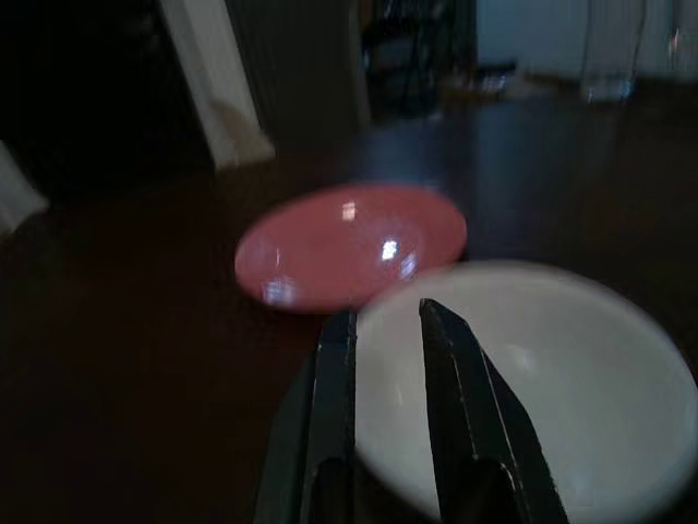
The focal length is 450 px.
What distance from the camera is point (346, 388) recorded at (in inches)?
3.01

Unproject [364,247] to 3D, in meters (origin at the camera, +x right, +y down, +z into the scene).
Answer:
(0.011, -0.011, 0.377)

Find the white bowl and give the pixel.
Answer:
[544, 382]

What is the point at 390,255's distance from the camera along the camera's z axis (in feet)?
1.163

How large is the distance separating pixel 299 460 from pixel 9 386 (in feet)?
1.057

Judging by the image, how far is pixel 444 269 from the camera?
305 mm

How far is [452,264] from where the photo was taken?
32.4 centimetres

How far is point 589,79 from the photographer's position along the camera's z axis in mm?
652

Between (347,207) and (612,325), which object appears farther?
(347,207)

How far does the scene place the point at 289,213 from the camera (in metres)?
0.432

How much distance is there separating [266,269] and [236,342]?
83 millimetres

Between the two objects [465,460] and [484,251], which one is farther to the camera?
[484,251]

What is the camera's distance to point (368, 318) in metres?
0.219

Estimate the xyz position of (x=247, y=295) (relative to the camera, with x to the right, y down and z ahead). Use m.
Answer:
(-0.079, 0.027, 0.336)

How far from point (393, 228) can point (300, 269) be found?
9.0cm

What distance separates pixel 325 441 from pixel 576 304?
0.181 m

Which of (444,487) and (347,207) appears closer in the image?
(444,487)

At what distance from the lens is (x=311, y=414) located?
0.072 metres
